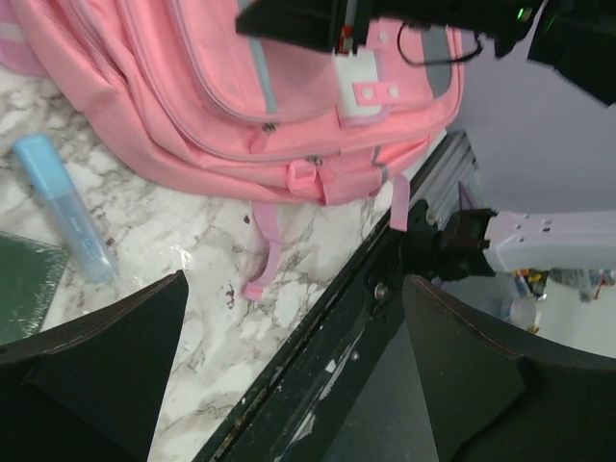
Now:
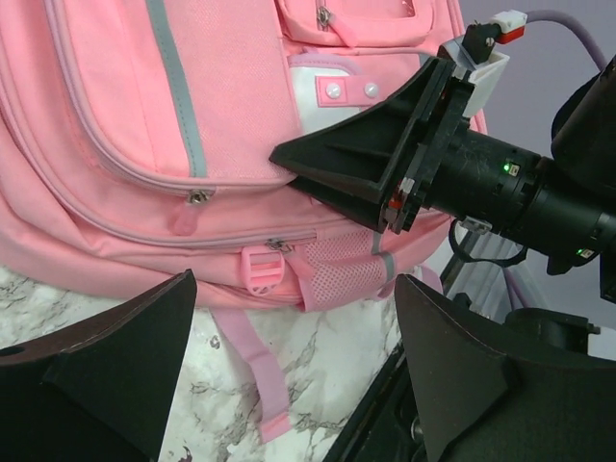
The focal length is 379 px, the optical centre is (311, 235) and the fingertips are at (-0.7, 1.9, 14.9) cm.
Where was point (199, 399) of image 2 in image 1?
[237, 256]
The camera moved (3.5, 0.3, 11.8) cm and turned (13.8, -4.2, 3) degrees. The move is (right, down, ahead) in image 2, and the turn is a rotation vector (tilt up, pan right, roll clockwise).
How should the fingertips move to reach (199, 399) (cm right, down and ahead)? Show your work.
Match in image 1: (237, 256)
Lens distortion: small
Without the rotation = (237, 256) rotated by (-13.8, 4.2, -3) degrees = (267, 353)
Shift in x = 267 - 199 = 68 px
Pixels from centre = 267 - 311 = -44 px
Depth = (focal length * move right - pixels from centre * move ahead) / shift = (379 * 3.5 - (-44) * 11.8) / 68 = (1326.5 - (-519.2)) / 68 = 1845.7 / 68 = 27.1 cm
Right of the camera = (x - centre x) * depth / focal length = (199 - 311) * 27.1 / 379 = -8.0 cm
Down from the camera = (y - centre y) * depth / focal length = (399 - 235) * 27.1 / 379 = 11.7 cm
From the fingertips = (right, down, depth) - fingertips = (-8.0, 11.7, 27.1) - (-0.7, 1.9, 14.9) = (-7.3, 9.8, 12.2) cm
Between the fingers? no
